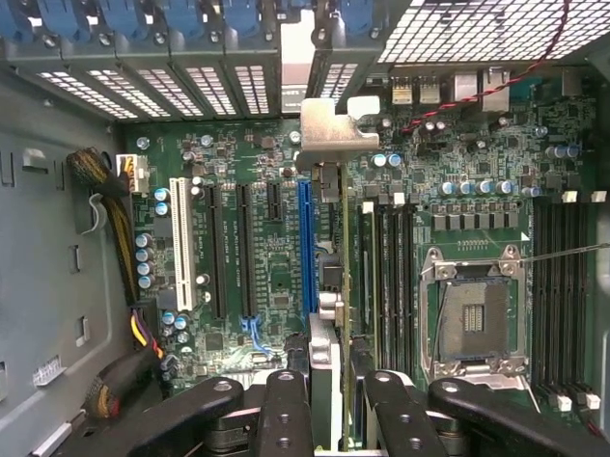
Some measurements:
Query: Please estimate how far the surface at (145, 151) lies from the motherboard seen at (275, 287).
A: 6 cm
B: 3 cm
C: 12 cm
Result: C
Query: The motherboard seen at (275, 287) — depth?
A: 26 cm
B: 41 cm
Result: A
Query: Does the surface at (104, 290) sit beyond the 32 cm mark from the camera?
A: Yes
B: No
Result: B
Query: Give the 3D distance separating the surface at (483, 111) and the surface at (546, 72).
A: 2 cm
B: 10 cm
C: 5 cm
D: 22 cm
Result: C
